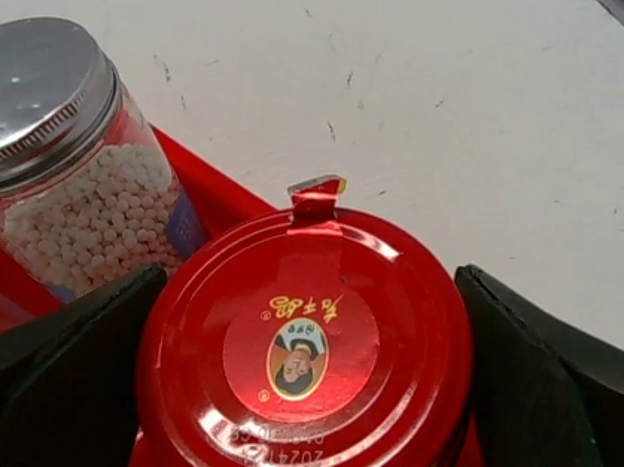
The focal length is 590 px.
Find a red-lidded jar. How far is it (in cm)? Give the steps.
Position in the image: (306, 368)
Edges: (142, 355), (470, 380)
Apparent span = sqrt((470 - 142)^2 + (380 - 355)^2) = 329 px
True span: about 6.2 cm
Depth = focal length * true span / apparent span = 590 * 6.2 / 329 = 11.1 cm
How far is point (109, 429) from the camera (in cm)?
11.5
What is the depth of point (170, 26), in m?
0.422
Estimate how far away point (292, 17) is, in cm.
40.5
